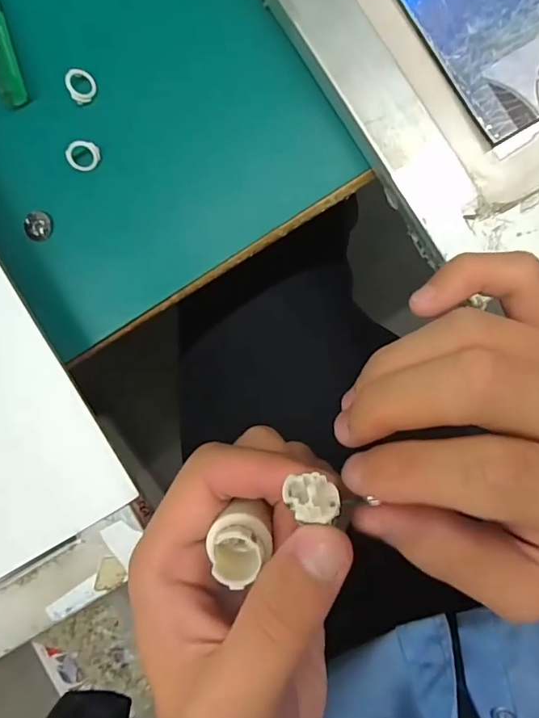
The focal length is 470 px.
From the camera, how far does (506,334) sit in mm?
134

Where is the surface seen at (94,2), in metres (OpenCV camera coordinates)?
(-0.093, -0.191, 0.249)

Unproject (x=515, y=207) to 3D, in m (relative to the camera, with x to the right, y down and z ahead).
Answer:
(0.112, -0.069, 0.209)

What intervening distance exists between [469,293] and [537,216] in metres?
0.094

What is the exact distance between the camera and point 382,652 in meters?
0.264

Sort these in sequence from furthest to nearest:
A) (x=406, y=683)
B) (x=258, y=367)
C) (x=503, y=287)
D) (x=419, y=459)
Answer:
1. (x=258, y=367)
2. (x=406, y=683)
3. (x=503, y=287)
4. (x=419, y=459)

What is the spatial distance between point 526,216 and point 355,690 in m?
0.248

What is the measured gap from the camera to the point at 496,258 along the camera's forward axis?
0.485 feet

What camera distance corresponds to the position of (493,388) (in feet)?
0.378

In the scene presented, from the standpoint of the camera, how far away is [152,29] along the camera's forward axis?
0.817 ft

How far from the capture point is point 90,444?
0.712 meters

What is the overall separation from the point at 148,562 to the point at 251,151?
0.211 m

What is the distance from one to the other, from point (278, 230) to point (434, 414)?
14.7 centimetres

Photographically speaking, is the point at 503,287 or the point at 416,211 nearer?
the point at 503,287

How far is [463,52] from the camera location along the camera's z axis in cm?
22.2

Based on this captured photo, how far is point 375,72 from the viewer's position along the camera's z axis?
0.211m

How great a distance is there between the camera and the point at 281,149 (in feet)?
0.849

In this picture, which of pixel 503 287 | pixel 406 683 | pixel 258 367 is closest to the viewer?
pixel 503 287

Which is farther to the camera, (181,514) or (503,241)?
(503,241)

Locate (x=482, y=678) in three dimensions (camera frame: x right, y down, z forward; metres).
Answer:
(0.115, 0.170, 0.259)

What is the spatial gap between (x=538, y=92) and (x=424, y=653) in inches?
11.26

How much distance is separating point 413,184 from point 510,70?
0.077 meters

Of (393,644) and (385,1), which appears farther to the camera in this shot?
(393,644)
